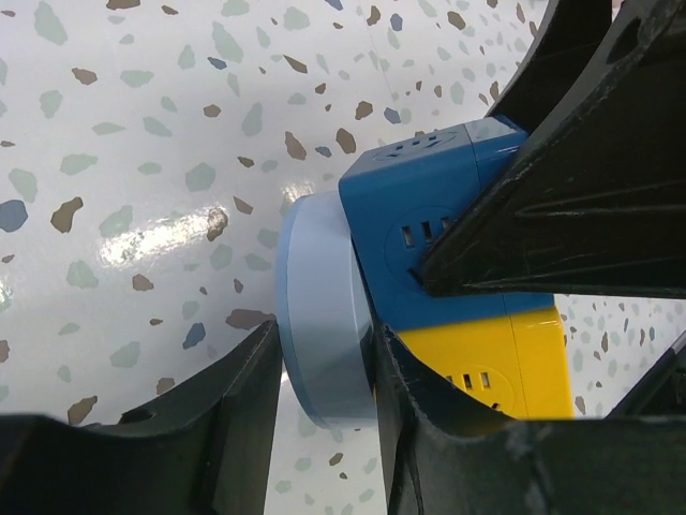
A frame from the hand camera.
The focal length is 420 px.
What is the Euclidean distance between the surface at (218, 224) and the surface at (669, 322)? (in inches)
I get 21.0 inches.
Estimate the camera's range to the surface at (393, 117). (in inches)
12.6 inches.
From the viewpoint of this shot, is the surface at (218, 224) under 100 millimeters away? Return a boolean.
false
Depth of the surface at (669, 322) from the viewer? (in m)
Depth: 0.495 meters.
